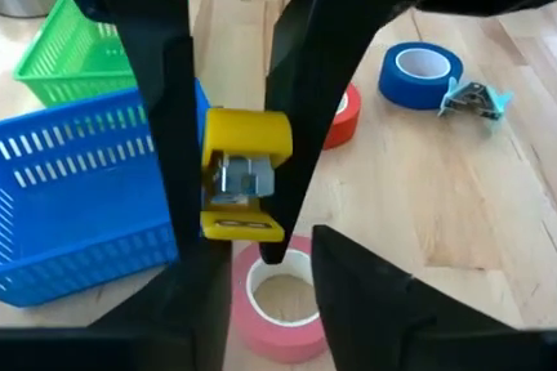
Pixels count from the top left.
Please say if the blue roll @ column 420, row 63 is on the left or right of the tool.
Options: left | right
right
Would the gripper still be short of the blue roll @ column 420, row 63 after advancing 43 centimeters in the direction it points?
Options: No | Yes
No
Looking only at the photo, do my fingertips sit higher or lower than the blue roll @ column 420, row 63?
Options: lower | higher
lower
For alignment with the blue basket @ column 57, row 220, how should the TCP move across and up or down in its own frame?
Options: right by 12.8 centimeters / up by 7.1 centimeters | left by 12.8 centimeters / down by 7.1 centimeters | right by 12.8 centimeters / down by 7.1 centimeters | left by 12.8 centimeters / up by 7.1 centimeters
left by 12.8 centimeters / down by 7.1 centimeters
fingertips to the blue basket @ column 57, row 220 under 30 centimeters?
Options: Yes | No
Yes
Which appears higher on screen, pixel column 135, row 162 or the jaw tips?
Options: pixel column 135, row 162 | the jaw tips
pixel column 135, row 162
